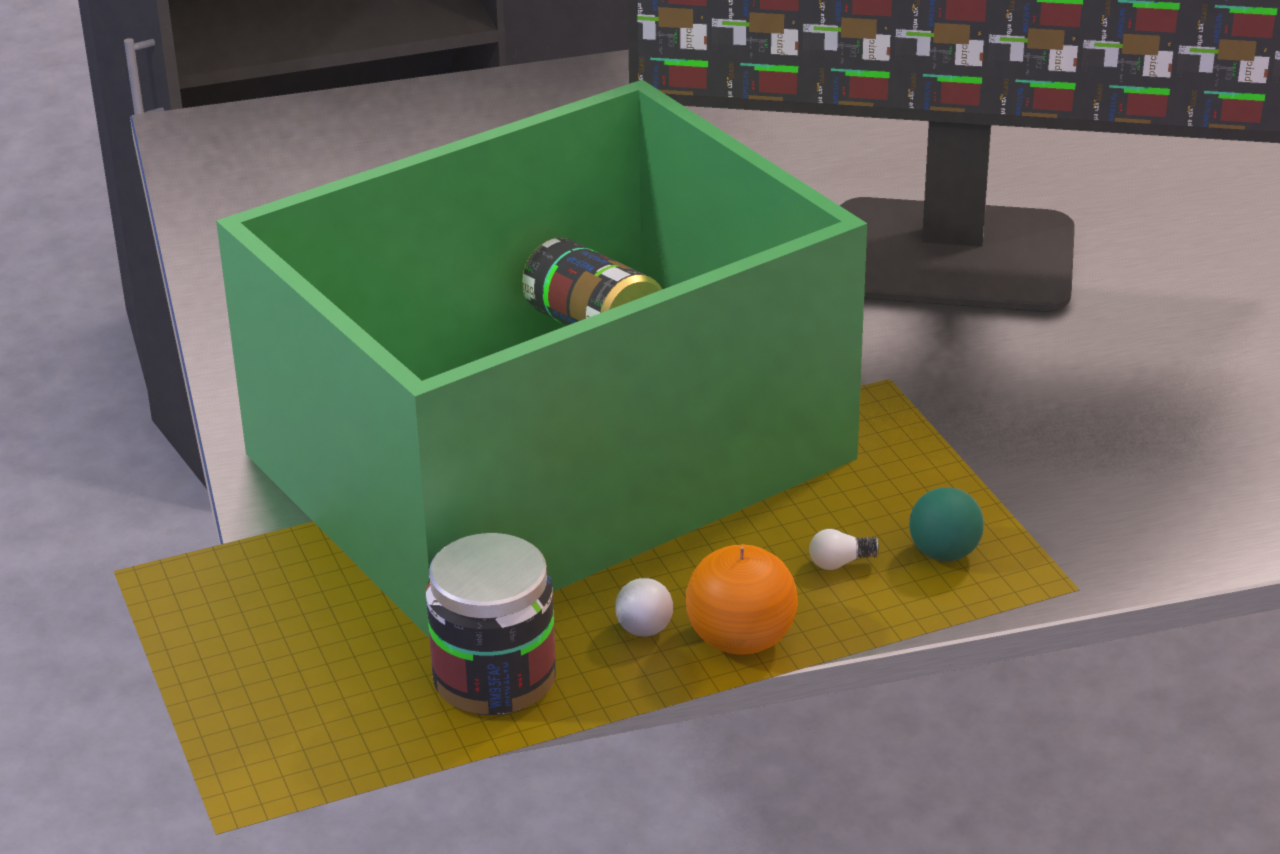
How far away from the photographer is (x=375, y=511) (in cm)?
186.9

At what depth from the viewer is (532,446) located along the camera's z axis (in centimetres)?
182.4

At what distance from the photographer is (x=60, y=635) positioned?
3127mm

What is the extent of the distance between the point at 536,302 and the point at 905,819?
99.3cm

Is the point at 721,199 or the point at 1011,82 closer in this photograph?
the point at 721,199

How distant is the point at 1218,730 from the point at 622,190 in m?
1.195

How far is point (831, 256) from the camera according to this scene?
6.281 feet

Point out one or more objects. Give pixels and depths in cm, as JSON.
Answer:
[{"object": "ball", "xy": [644, 607], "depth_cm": 183.6}, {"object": "bulb", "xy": [840, 548], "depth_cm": 190.7}]

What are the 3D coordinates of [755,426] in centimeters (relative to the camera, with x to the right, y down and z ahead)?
(9.0, 0.0, 195.5)

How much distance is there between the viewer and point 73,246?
3912 millimetres

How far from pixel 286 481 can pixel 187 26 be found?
1514mm

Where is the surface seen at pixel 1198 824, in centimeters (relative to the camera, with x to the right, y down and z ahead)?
(62.6, 44.5, 282.1)

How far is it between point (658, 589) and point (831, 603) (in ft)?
0.457

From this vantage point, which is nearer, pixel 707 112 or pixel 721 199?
pixel 721 199

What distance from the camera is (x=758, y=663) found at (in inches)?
72.28

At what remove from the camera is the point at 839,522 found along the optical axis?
6.480 feet

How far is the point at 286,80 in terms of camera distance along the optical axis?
3.633 meters

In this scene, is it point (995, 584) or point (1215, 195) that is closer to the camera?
point (995, 584)
